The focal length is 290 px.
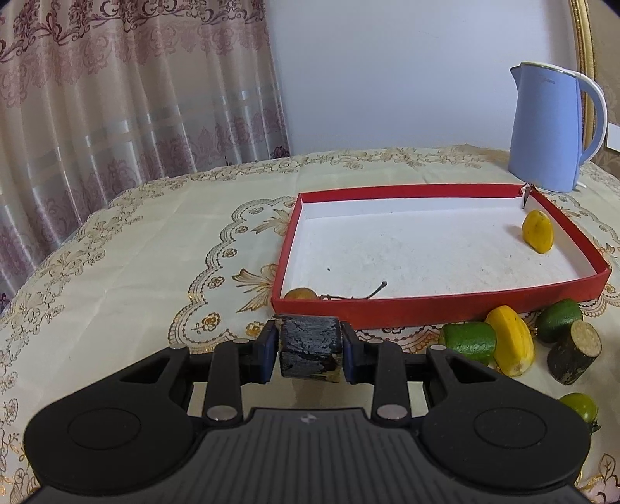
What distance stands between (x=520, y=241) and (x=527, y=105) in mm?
306

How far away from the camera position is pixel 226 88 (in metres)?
1.007

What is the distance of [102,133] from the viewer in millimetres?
638

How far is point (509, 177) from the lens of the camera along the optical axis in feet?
1.406

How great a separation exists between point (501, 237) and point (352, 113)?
3.371ft

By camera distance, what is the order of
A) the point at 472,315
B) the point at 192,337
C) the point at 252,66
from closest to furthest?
the point at 472,315
the point at 192,337
the point at 252,66

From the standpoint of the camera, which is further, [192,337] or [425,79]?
[425,79]

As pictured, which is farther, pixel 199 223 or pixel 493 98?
pixel 493 98

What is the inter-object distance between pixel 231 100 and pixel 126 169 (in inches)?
21.61

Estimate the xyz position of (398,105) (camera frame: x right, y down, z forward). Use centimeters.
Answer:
(36.4, -61.6, 102.1)

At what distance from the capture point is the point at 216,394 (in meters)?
0.067

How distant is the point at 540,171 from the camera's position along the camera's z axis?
38.0 centimetres

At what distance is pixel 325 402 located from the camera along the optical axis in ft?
0.542

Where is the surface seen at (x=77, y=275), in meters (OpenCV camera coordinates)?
(-0.338, 0.027, 0.325)

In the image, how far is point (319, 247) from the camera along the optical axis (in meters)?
0.303

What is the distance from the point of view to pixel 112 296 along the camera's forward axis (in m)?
0.280

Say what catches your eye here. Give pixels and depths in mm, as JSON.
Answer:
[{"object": "embroidered tablecloth", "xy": [154, 249], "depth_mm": 356}]

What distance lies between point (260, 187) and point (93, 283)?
1.007 ft
